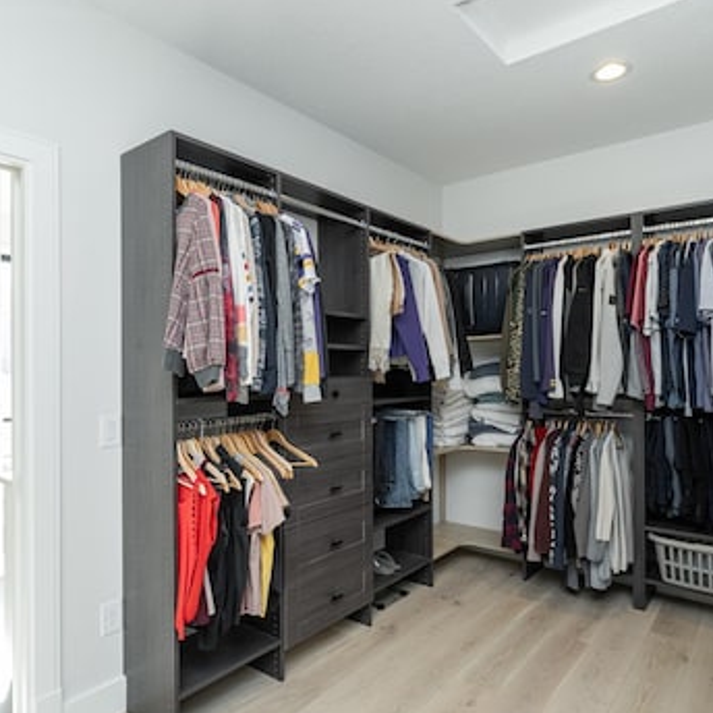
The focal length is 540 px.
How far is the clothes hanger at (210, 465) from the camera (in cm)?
198.9
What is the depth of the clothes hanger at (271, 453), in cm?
219.3
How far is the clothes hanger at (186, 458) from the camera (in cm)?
193.9
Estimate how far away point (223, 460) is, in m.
2.041
